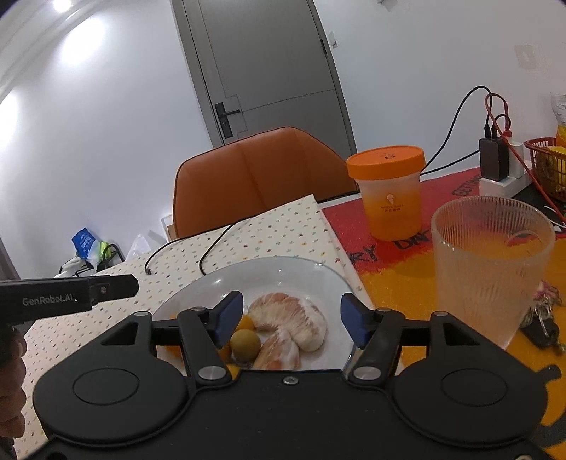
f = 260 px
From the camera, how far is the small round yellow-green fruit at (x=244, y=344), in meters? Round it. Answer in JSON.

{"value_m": 0.19}

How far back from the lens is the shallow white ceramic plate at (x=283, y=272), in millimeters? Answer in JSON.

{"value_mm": 263}

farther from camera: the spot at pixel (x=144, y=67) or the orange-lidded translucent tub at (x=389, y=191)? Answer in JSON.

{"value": "spot at pixel (x=144, y=67)"}

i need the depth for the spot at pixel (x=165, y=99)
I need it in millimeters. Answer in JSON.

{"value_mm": 1384}

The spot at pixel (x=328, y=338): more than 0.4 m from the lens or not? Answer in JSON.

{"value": false}

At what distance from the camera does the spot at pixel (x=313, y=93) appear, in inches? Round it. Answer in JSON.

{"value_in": 58}

